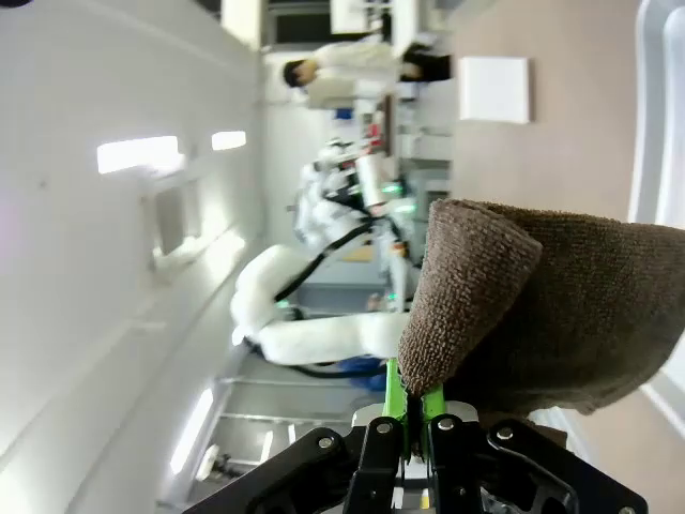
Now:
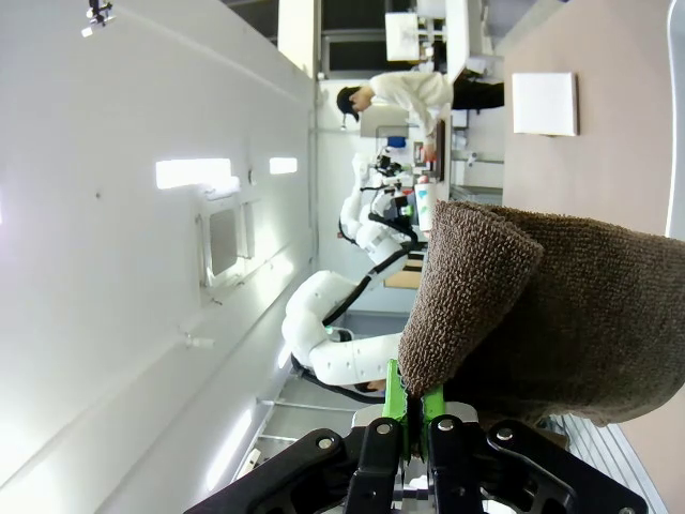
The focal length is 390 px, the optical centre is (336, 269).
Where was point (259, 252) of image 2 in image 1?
[208, 229]
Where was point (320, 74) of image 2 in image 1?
[265, 47]
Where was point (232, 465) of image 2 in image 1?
[197, 446]
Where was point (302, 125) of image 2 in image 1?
[247, 99]
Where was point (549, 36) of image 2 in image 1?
[503, 18]
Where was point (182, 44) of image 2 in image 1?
[125, 23]
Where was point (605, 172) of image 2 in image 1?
[559, 163]
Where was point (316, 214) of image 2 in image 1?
[263, 188]
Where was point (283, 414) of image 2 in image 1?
[242, 392]
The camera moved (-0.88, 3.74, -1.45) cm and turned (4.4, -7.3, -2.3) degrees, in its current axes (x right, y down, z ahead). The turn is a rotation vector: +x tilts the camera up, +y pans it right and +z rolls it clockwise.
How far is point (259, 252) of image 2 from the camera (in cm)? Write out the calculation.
Same point in image 1: (208, 229)
Lens distortion: small
Corrected for the turn = (208, 229) rotated by (-4.4, 7.3, 2.3) degrees = (263, 256)
Shift in x = 263 - 259 = 4 px, too small to triangulate
Estimated depth ≈ 402.8 cm
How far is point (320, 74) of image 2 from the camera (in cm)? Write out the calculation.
Same point in image 1: (265, 47)
Lens distortion: too large to triangulate
Estimated depth ≈ 557.9 cm
